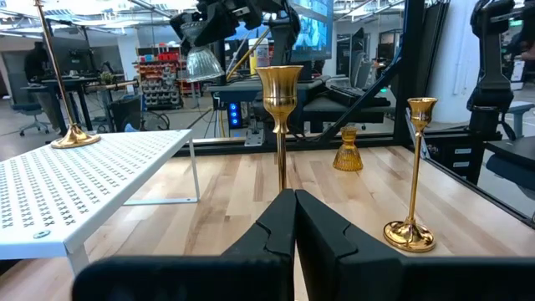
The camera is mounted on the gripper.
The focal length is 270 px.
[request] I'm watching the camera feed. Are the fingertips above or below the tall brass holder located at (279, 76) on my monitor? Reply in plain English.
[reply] In the picture, the fingertips are below the tall brass holder located at (279, 76).
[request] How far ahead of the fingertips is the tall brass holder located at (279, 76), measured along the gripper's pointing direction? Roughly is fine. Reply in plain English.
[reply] The along-axis distance from the fingertips to the tall brass holder located at (279, 76) works out to 8 cm.
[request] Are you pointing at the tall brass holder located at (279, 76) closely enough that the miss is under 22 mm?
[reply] no
